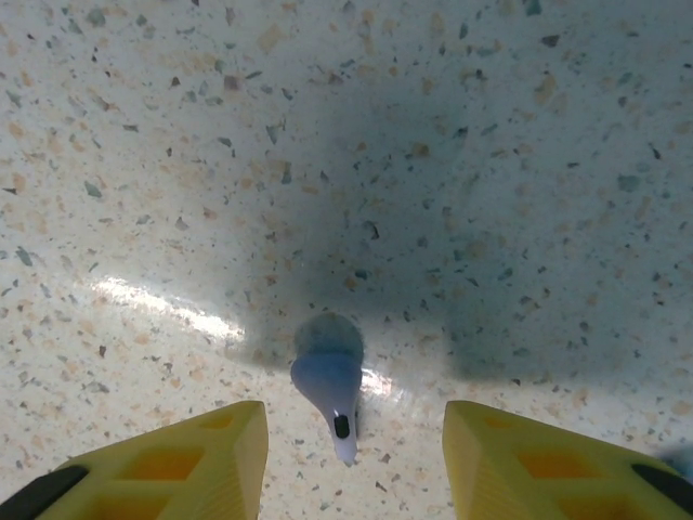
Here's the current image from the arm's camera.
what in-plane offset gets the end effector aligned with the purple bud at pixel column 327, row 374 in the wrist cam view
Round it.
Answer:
Left 1 cm and up 1 cm.
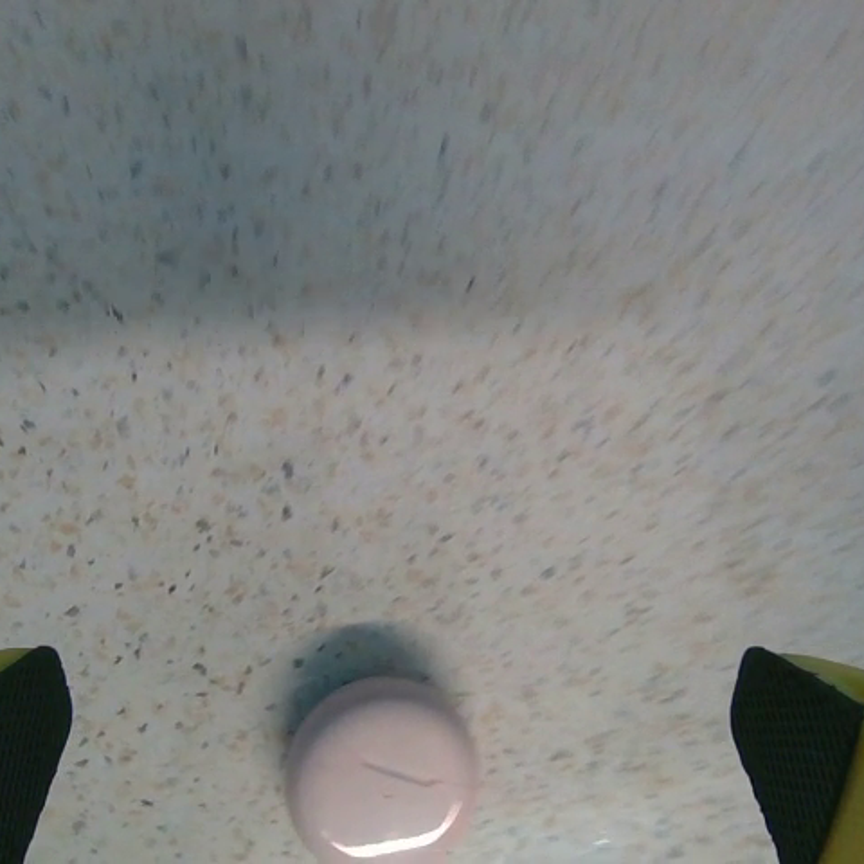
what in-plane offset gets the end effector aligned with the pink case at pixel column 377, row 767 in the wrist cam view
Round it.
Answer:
Left 1 cm and down 8 cm.
